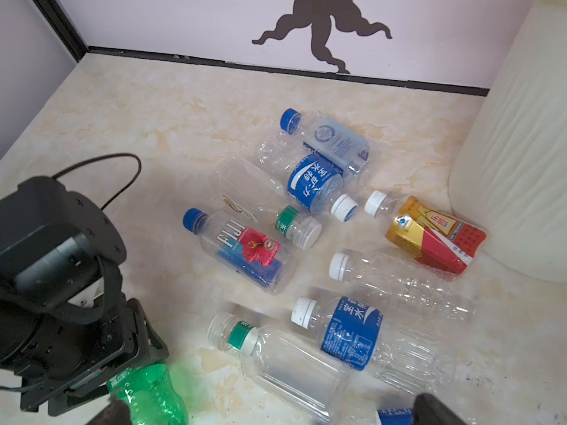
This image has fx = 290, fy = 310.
Input: I'm trying to figure out the layout here. Is the blue-capped bottle @ (232, 241) on the left or the right of the green plastic bottle @ (143, 387) in the photo?
Output: right
Input: Up or down in the image: which way must the green plastic bottle @ (143, 387) move to reach the blue-capped bottle @ (232, 241)?
Output: up
